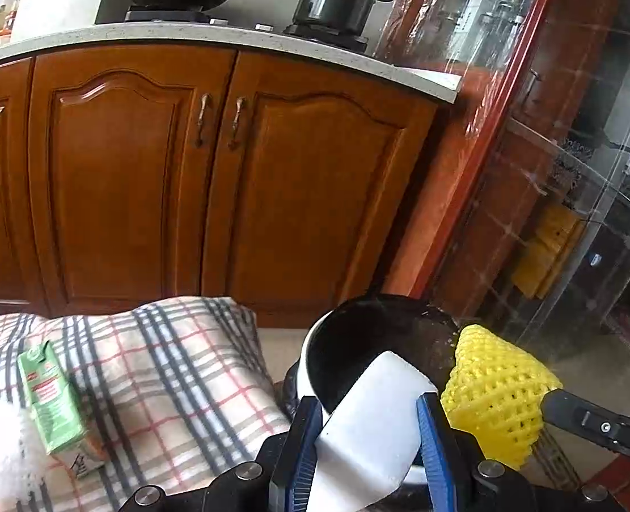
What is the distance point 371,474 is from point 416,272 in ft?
2.561

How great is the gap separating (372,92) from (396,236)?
395mm

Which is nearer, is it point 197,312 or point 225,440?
point 225,440

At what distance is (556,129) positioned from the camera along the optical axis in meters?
0.546

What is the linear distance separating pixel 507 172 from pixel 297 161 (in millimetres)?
420

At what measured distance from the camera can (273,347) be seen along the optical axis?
2.919 feet

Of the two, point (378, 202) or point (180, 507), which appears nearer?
point (180, 507)

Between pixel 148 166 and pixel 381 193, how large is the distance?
515 millimetres

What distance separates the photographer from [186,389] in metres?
0.250

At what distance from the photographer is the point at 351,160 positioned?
2.445 ft

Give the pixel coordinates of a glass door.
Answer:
(620, 182)

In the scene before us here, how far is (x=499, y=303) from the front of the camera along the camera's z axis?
64.8 cm

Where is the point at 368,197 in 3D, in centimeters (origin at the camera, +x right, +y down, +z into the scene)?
(12.1, -13.8, 80.1)

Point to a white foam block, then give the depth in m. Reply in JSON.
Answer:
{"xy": [382, 449], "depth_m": 0.099}

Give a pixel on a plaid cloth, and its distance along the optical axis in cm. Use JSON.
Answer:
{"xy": [166, 381], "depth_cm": 25.1}

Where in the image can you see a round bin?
(311,347)

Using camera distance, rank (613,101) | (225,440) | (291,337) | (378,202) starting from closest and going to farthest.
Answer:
(225,440) → (613,101) → (378,202) → (291,337)

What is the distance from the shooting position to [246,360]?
12.12 inches

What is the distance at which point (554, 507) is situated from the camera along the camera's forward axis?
50 millimetres

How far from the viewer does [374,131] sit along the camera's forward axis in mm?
717

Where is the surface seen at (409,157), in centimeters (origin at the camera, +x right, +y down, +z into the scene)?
(20.6, -23.0, 76.3)

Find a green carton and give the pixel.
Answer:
(50, 403)
